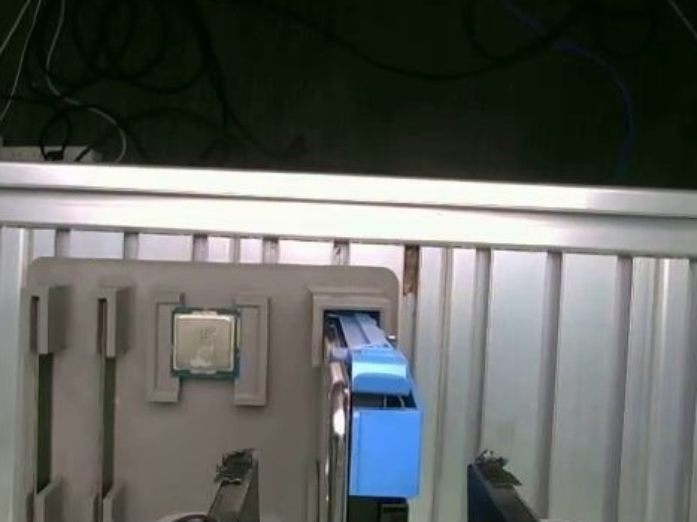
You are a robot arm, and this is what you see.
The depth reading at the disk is 0.174 m.
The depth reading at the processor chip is 0.316 m.
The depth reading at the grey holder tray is 0.321 m.
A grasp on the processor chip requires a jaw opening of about 0.035 m.
